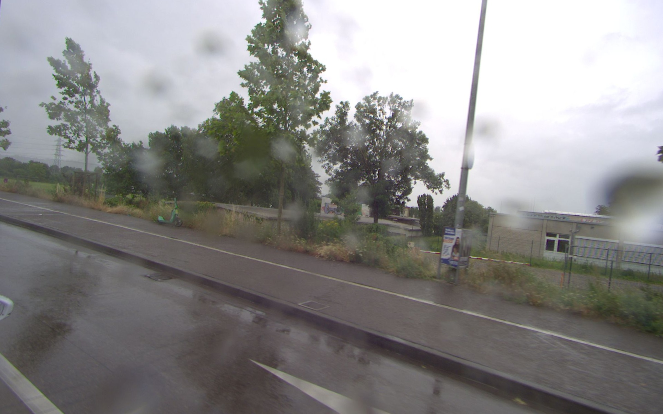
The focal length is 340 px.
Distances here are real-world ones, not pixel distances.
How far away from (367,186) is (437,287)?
2874 cm

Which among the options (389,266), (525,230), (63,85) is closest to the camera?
(389,266)

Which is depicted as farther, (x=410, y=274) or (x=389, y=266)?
(x=389, y=266)

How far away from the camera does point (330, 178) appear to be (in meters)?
37.1

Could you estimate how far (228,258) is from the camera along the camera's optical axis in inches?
316

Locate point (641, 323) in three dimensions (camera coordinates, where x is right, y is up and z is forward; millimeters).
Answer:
(5249, -1762, 5804)

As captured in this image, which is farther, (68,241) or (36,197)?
(36,197)

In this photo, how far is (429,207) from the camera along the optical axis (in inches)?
2041

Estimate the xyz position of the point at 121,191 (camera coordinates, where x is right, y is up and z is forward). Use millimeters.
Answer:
(-34993, 4010, 56394)

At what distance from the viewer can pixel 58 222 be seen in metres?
10.5

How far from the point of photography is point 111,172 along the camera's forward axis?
5554 cm

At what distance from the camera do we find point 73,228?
385 inches

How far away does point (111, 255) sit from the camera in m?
7.42

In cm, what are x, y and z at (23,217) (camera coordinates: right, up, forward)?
(-963, -4, 1060)

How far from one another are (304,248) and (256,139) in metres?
3.75

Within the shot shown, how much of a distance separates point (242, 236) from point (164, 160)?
151 ft

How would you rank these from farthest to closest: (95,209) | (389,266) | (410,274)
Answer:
1. (95,209)
2. (389,266)
3. (410,274)

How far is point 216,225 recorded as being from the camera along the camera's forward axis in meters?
12.1

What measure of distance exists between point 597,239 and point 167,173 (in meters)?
55.1

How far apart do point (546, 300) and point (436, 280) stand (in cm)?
220

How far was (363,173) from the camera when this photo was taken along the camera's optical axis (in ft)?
119

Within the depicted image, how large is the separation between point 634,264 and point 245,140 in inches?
1405

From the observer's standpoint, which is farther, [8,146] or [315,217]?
[8,146]
